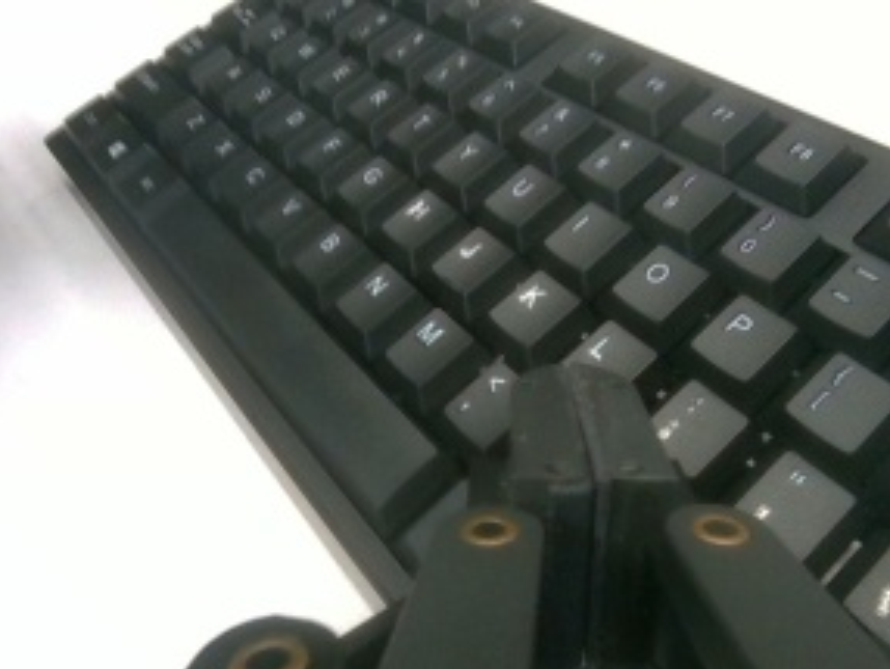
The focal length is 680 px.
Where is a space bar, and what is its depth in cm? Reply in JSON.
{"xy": [390, 471], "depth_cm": 11.9}
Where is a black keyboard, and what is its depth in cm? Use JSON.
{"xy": [437, 194], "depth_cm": 15.9}
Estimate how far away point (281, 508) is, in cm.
14.2
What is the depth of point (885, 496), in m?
0.099
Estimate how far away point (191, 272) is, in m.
0.161
